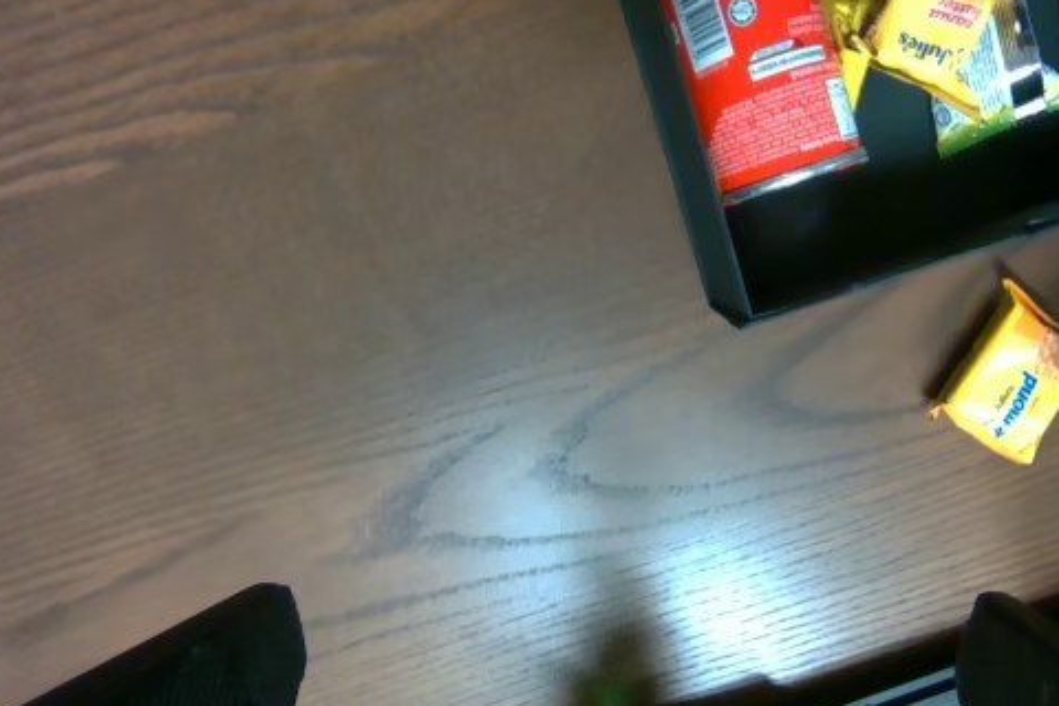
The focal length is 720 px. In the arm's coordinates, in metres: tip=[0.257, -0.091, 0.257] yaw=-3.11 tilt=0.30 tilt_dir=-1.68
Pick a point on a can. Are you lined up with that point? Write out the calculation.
Can: pixel (760, 60)
Going straight down, the gripper lands at: (601, 351)
Offset right in the picture ≈ 0.058 m
Offset up in the picture ≈ 0.122 m
Picture right, in the arm's axes = (cos(yaw), sin(yaw)) = (cos(-3.11), sin(-3.11)) = (-1.000, -0.032)
Picture up, in the arm's axes = (-sin(yaw), cos(yaw)) = (0.032, -1.000)
Move = offset right × picture right + offset up × picture up = 0.058 × (-1.000, -0.032) + 0.122 × (0.032, -1.000) = (-0.054, -0.124) m
Target = tip + move = (0.257, -0.091) + (-0.054, -0.124) = (0.203, -0.215) m
Distance to move = √((-0.054)² + (-0.124)²) = 0.135 m
Lined up (within 0.02 m)? 0.135 ≥ 0.02, so no
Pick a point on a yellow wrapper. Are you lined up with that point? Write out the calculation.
Yellow wrapper: pixel (1029, 360)
Going straight down, the gripper lands at: (601, 351)
Offset right in the picture ≈ 0.203 m
Offset up in the picture ≈ 0.002 m
Picture right, in the arm's axes = (cos(yaw), sin(yaw)) = (cos(-3.11), sin(-3.11)) = (-1.000, -0.032)
Picture up, in the arm's axes = (-sin(yaw), cos(yaw)) = (0.032, -1.000)
Move = offset right × picture right + offset up × picture up = 0.203 × (-1.000, -0.032) + 0.002 × (0.032, -1.000) = (-0.203, -0.008) m
Target = tip + move = (0.257, -0.091) + (-0.203, -0.008) = (0.054, -0.099) m
Distance to move = √((-0.203)² + (-0.008)²) = 0.203 m
Lined up (within 0.02 m)? 0.203 ≥ 0.02, so no
